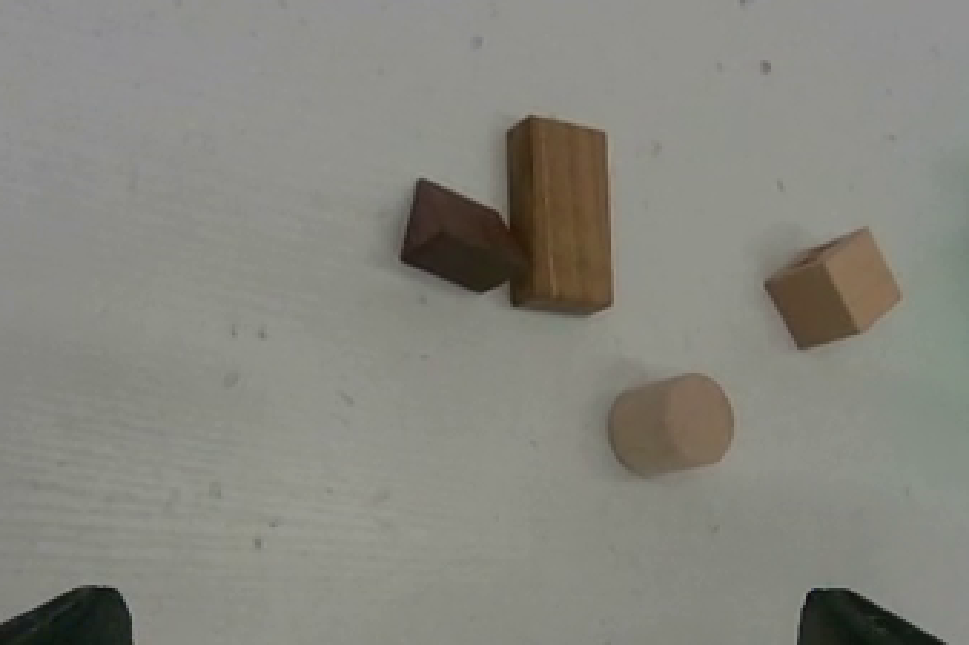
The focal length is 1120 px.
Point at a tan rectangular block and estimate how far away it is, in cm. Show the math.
Pixel: (557, 159)
Edge pixels: (558, 121), (562, 310)
Span in the image = √((562 - 558)² + (310 - 121)²) = 189 px
Real span ≈ 6.2 cm
Depth = focal length · real span / span in the image = 1120 · 6.2 / 189 = 36.7 cm
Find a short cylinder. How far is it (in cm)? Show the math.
Pixel: (672, 428)
Edge pixels: (610, 441), (733, 410)
Span in the image = √((733 - 610)² + (441 - 410)²) = 127 px
Real span ≈ 4.0 cm
Depth = focal length · real span / span in the image = 1120 · 4.0 / 127 = 35.3 cm
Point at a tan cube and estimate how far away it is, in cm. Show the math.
Pixel: (835, 288)
Edge pixels: (784, 317), (887, 265)
Span in the image = √((887 - 784)² + (317 - 265)²) = 115 px
Real span ≈ 4.0 cm
Depth = focal length · real span / span in the image = 1120 · 4.0 / 115 = 39.0 cm
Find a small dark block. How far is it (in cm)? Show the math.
Pixel: (460, 242)
Edge pixels: (410, 218), (523, 267)
Span in the image = √((523 - 410)² + (267 - 218)²) = 123 px
Real span ≈ 3.6 cm
Depth = focal length · real span / span in the image = 1120 · 3.6 / 123 = 32.8 cm
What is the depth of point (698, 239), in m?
0.398
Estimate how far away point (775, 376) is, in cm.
41.0
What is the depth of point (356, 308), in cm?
32.6
